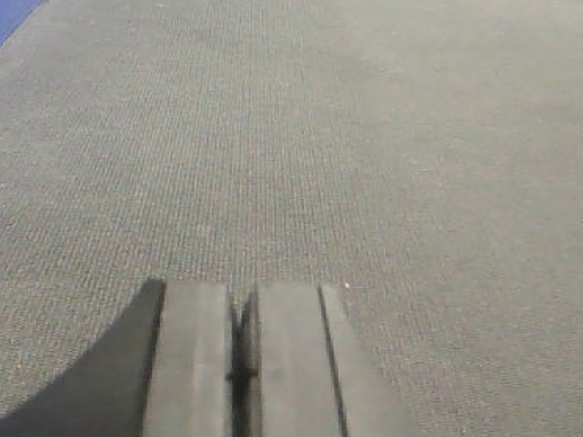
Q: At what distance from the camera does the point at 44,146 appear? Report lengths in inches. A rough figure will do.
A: 17 inches.
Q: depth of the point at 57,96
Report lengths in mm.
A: 490 millimetres.
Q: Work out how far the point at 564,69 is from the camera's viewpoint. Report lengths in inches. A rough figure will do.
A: 26 inches.
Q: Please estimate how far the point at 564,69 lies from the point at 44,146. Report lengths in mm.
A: 436 millimetres.
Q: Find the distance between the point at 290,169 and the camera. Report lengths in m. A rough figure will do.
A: 0.44 metres.
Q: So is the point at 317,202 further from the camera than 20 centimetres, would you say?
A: Yes.
